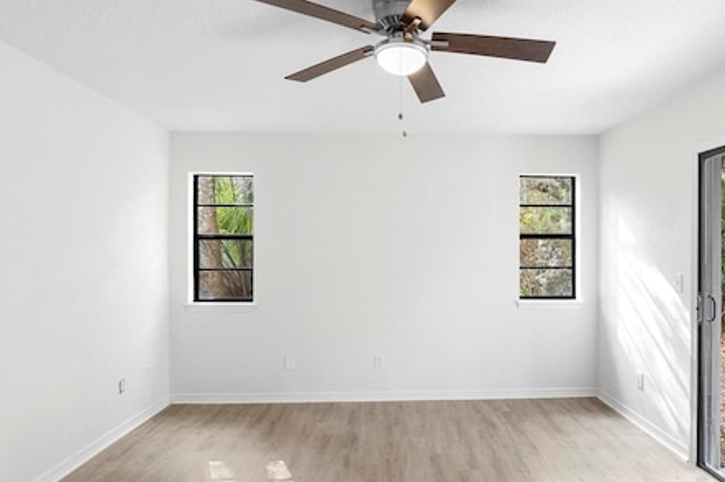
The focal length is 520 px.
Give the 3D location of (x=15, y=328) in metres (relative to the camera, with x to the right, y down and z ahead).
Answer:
(-1.87, 0.48, 3.04)

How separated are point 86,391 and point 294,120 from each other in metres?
2.49

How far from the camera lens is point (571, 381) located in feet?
15.4

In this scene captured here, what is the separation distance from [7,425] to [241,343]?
2.07 meters

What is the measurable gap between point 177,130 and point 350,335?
2.41m

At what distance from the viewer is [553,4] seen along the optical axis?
2.27m

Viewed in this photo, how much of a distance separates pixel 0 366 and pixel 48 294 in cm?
52

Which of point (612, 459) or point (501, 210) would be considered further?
point (501, 210)

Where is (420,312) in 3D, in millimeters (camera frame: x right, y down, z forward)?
(554, 666, 4787)

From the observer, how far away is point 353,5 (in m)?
2.40

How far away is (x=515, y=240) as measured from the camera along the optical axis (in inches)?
188

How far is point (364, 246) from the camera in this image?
15.8 feet

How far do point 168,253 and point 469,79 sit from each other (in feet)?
10.2

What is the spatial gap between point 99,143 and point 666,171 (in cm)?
400

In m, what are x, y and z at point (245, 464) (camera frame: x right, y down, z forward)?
(-0.74, 1.45, 3.41)

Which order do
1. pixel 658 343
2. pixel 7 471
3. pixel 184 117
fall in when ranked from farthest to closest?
pixel 184 117 > pixel 658 343 > pixel 7 471

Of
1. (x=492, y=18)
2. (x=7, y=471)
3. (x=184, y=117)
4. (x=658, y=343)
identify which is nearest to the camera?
(x=492, y=18)

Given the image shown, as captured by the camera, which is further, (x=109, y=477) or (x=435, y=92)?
(x=109, y=477)

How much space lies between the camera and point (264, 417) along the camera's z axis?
4.40 metres

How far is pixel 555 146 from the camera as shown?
4772 mm

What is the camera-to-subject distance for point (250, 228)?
499cm

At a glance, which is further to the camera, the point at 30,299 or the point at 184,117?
the point at 184,117

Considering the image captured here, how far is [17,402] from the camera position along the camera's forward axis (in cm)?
302
